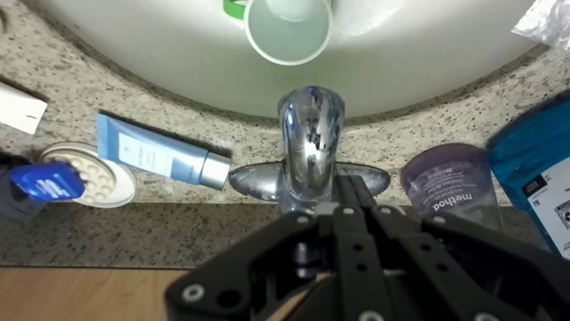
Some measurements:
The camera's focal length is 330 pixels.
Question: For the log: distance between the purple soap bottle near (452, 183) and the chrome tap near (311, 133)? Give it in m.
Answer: 0.148

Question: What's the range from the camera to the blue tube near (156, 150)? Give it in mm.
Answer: 286

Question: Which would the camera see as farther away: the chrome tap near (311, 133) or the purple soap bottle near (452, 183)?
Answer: purple soap bottle

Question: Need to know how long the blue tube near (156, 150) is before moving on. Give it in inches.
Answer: 4.7

